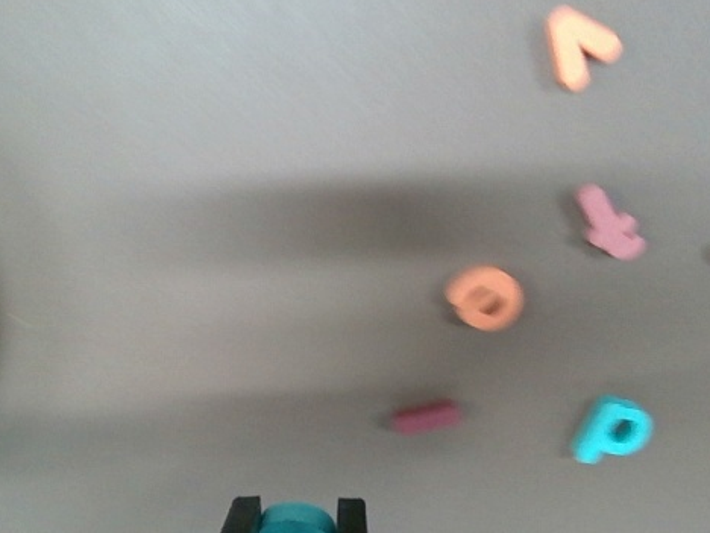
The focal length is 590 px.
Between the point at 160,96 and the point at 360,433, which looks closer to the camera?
the point at 160,96

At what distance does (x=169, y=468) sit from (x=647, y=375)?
0.215 m

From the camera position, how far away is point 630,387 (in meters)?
0.256

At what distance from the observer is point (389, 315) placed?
24.2cm

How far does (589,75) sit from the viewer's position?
0.222 metres

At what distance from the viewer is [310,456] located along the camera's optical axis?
257 mm

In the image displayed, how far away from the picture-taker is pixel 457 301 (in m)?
0.235

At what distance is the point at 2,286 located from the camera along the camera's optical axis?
230 mm

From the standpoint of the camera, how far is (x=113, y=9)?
0.209 metres

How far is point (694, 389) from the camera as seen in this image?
0.258m

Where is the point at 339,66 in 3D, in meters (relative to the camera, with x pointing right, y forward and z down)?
(-0.006, 0.217, -0.072)

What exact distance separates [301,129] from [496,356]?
0.122 meters

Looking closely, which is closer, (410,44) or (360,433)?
(410,44)

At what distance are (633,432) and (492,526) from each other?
0.078 meters

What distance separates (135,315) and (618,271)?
0.197 meters

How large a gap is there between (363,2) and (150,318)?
0.145 m

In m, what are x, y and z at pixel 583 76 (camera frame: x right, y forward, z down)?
(0.081, 0.215, -0.067)

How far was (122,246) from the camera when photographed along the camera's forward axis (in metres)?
0.229

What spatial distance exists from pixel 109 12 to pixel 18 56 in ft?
0.121

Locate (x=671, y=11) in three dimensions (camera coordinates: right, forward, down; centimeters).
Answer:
(11.2, 21.8, -9.0)
